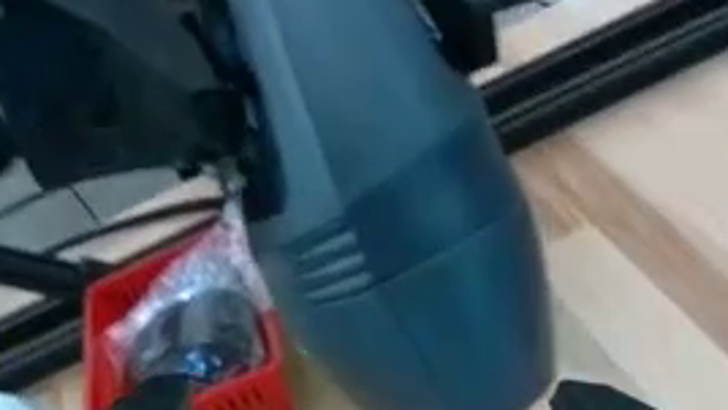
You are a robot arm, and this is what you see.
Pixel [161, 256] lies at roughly 57 centimeters from the camera.
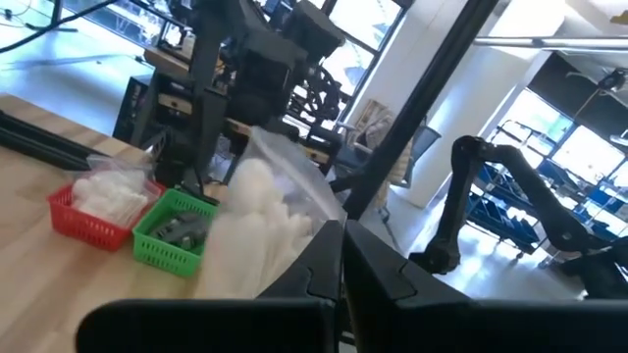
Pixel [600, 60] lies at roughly 419 centimeters from the camera.
